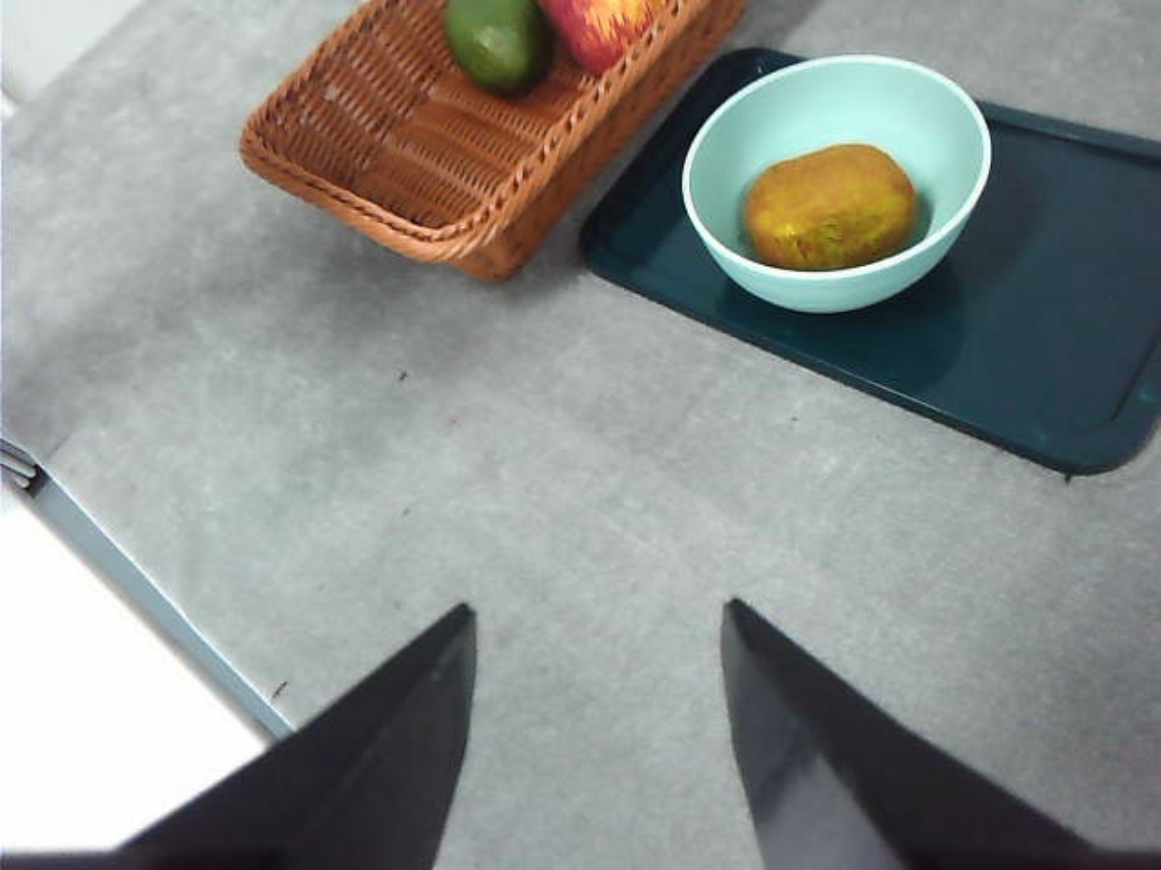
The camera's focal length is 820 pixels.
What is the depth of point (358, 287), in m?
0.459
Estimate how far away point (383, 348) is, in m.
0.432
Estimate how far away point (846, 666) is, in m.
0.298
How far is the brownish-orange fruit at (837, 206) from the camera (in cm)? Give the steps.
True span ≈ 7.2 cm
Edges: (742, 224), (917, 192)
Apparent span = sqrt((917 - 742)^2 + (224 - 192)^2) = 178 px
Depth = focal length * true span / apparent span = 820 * 7.2 / 178 = 33.2 cm
